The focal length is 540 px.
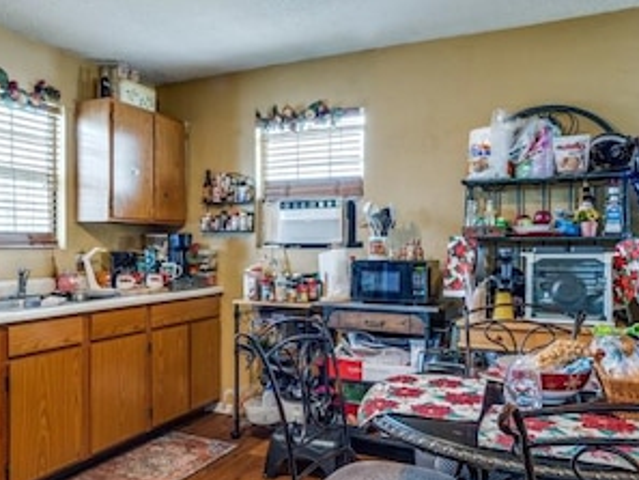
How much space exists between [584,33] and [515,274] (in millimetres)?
1466

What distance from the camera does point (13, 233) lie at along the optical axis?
10.9 ft

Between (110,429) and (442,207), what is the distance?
242cm

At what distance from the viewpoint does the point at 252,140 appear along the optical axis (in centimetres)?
407

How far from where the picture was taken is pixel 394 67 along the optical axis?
12.0 ft

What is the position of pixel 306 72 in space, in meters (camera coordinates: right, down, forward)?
(-0.10, -1.23, 3.90)

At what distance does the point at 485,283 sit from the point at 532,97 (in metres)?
1.17

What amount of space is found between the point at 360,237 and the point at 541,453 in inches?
103

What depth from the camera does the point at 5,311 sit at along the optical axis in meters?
2.57

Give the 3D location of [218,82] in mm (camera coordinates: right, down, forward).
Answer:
(-803, -1237, 4183)

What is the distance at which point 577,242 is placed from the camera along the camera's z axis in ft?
10.2

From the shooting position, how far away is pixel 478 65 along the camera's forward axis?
3.44 m

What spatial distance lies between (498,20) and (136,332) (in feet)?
9.43

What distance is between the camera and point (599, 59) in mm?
3168

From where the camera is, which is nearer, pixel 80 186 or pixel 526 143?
pixel 526 143

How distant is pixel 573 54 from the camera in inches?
127

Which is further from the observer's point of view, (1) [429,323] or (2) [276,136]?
(2) [276,136]

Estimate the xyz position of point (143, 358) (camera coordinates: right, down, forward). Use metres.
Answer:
(-1.10, 0.73, 3.31)

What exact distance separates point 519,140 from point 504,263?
72 centimetres

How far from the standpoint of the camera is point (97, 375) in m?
2.97
